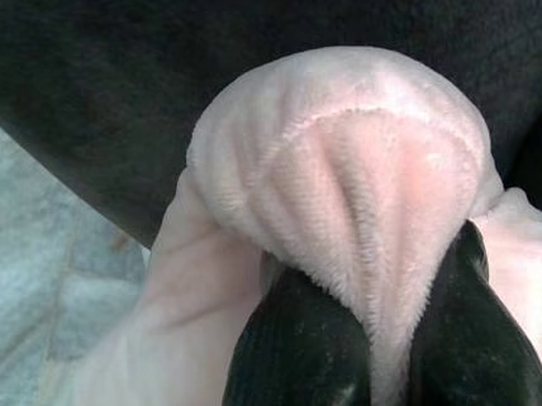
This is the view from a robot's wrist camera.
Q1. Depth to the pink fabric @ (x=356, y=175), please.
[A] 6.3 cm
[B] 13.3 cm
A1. [A]

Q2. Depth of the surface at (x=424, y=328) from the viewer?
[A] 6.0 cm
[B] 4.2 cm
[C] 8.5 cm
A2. [A]

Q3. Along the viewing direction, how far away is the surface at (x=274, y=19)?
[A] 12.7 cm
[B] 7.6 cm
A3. [A]

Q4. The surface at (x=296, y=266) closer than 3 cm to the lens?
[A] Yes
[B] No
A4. [B]

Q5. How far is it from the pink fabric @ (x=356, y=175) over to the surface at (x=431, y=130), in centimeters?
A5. 1.2 cm

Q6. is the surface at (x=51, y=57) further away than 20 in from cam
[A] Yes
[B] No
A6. [B]

